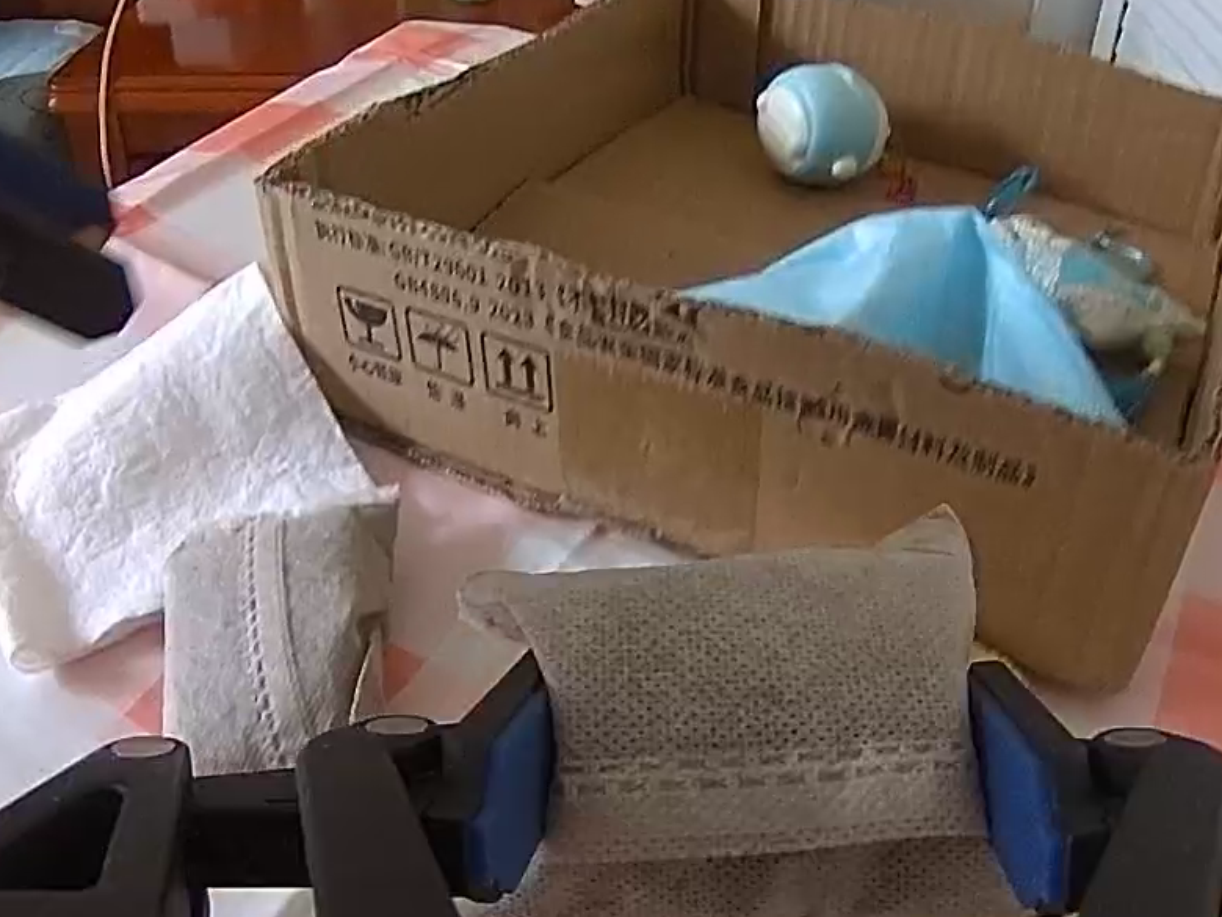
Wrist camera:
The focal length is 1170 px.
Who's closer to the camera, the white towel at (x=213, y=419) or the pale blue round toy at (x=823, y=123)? That would be the white towel.
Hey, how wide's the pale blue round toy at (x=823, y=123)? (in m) The pale blue round toy at (x=823, y=123): about 0.048 meters.
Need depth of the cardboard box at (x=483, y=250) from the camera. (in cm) Estimated at 26.5 centimeters.
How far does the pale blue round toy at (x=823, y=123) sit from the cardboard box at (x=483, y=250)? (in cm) Straight line: 18.2 centimeters.
